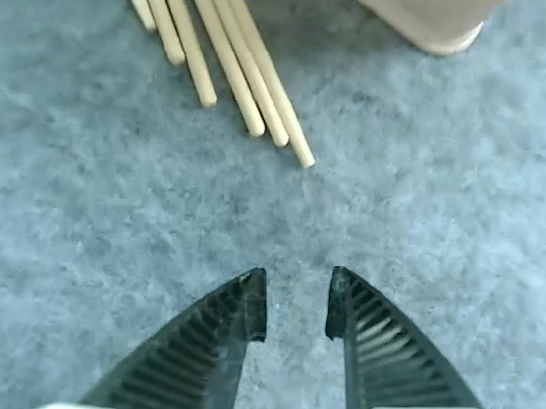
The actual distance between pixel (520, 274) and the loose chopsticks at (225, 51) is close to 0.14 m.
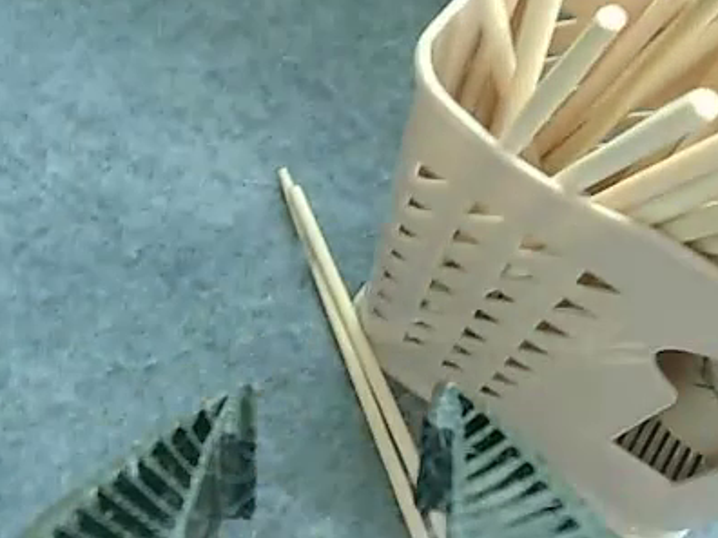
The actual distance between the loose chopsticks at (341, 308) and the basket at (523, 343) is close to 0.09 m.
